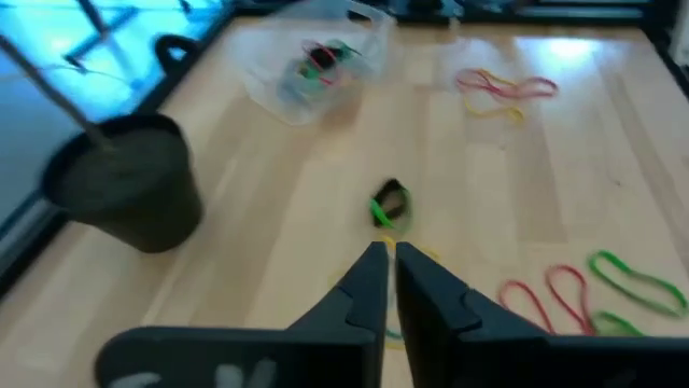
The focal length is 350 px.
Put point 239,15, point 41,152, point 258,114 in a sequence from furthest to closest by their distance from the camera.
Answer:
point 41,152
point 239,15
point 258,114

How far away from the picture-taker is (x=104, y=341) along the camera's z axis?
11.74 inches

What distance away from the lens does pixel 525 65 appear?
51.6 cm

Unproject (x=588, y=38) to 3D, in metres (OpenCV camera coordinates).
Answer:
(0.385, -0.255, 0.551)

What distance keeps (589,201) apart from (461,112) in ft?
0.600

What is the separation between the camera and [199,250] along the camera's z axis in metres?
0.349

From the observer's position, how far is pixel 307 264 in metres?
0.332

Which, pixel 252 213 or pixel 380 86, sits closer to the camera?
pixel 252 213

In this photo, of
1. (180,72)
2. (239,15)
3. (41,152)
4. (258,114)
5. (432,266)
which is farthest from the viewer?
(41,152)

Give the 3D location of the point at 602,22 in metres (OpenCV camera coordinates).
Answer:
(0.420, -0.289, 0.568)

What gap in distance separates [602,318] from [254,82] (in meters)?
0.492

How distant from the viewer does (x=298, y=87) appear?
17.39 inches

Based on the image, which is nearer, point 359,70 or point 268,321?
point 268,321

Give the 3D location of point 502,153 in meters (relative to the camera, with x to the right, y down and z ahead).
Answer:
(0.181, -0.052, 0.408)

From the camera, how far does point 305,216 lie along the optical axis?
0.368m

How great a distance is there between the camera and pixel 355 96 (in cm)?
49.2

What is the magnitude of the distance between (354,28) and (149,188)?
0.470 m

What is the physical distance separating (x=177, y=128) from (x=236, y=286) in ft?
0.519

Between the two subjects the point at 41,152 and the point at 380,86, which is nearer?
the point at 380,86

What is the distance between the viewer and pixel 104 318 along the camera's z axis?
1.019 feet

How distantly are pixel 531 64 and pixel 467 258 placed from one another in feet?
1.174

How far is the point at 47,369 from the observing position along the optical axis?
0.939 ft

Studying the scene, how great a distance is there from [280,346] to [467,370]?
3.3 cm
